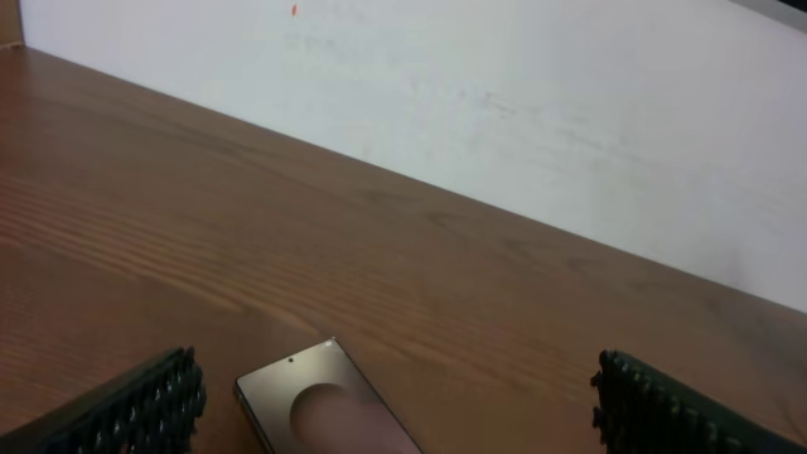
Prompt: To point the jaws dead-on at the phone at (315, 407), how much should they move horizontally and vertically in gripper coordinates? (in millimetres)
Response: It's 57 millimetres to the left and 142 millimetres down.

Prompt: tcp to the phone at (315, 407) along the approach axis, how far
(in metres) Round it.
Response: Around 0.11 metres forward.

